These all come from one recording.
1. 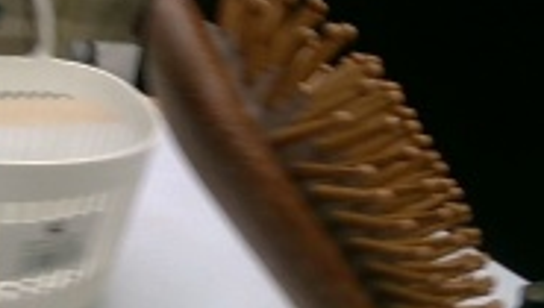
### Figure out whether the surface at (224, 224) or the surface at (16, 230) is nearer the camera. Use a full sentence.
The nearer to the camera, of the surface at (16, 230) and the surface at (224, 224), is the surface at (16, 230).

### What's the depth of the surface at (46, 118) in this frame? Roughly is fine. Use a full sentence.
Seen from the camera, the surface at (46, 118) lies at a depth of 35 centimeters.

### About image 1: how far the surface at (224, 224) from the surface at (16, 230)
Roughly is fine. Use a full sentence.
As the crow flies, the surface at (224, 224) to the surface at (16, 230) is 23 centimeters.

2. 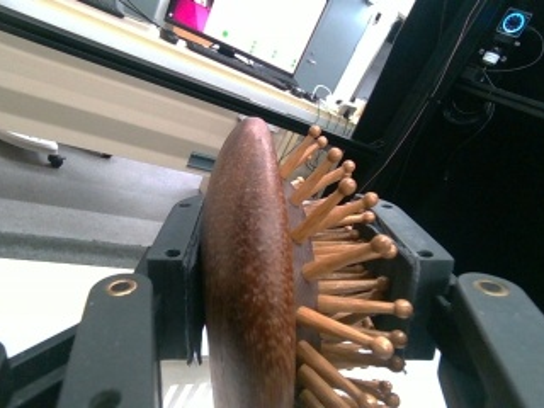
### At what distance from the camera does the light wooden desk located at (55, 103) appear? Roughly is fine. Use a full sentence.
From the lens, the light wooden desk located at (55, 103) is about 110 centimeters away.

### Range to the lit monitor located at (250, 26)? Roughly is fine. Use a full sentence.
In this image, the depth of the lit monitor located at (250, 26) is roughly 155 centimeters.

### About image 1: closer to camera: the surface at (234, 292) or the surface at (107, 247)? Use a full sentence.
Out of the surface at (234, 292) and the surface at (107, 247), closest to the camera is the surface at (107, 247).

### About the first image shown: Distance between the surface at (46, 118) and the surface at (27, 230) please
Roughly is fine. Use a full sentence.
A string stretched from the surface at (46, 118) to the surface at (27, 230) would measure 12 centimeters.

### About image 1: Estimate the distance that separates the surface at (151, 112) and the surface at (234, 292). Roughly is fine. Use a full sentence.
The real-world distance between the surface at (151, 112) and the surface at (234, 292) is approximately 13 centimeters.

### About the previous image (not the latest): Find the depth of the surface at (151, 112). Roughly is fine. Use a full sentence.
By my estimate, the surface at (151, 112) is 32 centimeters from the camera.

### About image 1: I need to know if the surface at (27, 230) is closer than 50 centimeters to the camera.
yep

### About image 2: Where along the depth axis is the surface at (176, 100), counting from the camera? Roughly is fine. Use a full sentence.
From where the picture was taken, the surface at (176, 100) is about 125 centimeters away.

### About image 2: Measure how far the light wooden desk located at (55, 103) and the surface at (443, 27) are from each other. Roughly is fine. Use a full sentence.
Measured point to point, the light wooden desk located at (55, 103) and the surface at (443, 27) are 124 centimeters apart.

